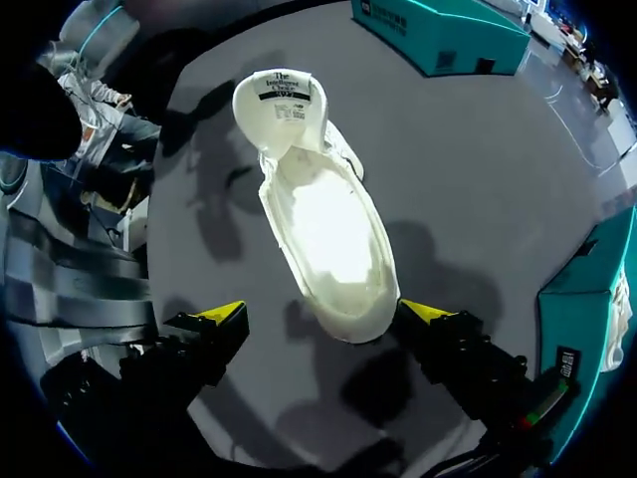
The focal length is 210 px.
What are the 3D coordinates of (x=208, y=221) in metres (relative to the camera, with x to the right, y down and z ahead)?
(-0.175, -0.011, 0.289)

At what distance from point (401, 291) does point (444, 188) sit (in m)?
0.14

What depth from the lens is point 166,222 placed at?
1.028ft

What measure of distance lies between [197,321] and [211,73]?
2.197 ft

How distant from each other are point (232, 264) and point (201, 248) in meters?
0.07

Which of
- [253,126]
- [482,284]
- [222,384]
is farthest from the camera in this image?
[222,384]

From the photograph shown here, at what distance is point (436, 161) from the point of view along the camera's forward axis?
23.8cm

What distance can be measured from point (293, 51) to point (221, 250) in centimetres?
46.6

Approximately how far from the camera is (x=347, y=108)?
0.936 feet

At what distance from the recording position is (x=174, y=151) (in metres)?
0.36

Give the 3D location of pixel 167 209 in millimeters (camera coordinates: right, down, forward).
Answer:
(-294, -37, 320)

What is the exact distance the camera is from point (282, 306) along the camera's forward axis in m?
0.24

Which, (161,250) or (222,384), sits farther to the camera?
(161,250)

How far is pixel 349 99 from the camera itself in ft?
0.95

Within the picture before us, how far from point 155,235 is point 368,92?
463mm

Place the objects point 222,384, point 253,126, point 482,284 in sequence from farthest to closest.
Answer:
point 222,384
point 482,284
point 253,126

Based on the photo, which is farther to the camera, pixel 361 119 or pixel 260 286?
pixel 361 119

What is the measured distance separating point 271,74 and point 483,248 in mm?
274

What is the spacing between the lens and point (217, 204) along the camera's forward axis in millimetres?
292

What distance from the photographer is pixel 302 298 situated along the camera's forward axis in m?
0.24

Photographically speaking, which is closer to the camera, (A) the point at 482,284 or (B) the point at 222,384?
(A) the point at 482,284

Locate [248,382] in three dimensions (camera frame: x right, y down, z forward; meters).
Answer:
(-0.103, 0.213, 0.222)

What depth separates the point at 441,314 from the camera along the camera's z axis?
77 mm
